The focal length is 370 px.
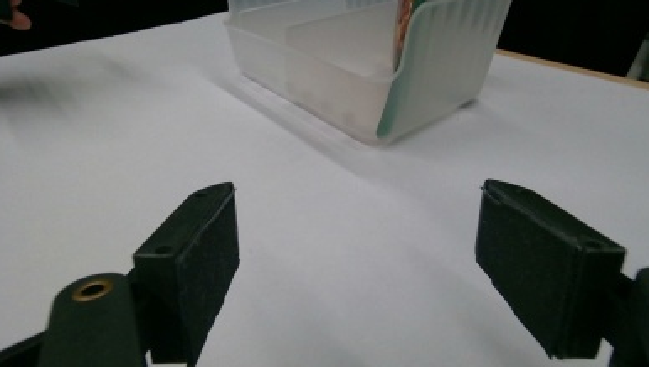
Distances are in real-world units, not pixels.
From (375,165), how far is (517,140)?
107mm

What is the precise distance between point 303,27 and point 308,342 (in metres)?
0.23

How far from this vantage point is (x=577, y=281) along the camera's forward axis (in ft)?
0.22

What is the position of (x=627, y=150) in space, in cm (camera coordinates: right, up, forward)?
(20.5, 2.2, 24.3)

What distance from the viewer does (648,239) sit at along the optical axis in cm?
18.3

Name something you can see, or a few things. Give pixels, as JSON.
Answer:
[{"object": "pouch", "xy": [409, 10]}]

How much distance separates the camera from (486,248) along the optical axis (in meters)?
0.10

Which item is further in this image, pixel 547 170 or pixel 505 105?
pixel 505 105

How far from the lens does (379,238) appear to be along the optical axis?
7.57 inches

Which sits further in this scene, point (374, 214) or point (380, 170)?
point (380, 170)

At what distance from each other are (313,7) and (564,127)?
249 millimetres

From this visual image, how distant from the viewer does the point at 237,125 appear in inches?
11.55

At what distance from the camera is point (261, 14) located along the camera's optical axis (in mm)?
334

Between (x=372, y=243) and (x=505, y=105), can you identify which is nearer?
(x=372, y=243)

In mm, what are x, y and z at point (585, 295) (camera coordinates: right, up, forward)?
(49, -21, 68)

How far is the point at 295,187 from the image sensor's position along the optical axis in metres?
0.23

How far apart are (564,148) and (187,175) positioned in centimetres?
25.5

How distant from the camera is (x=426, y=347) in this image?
0.14 meters
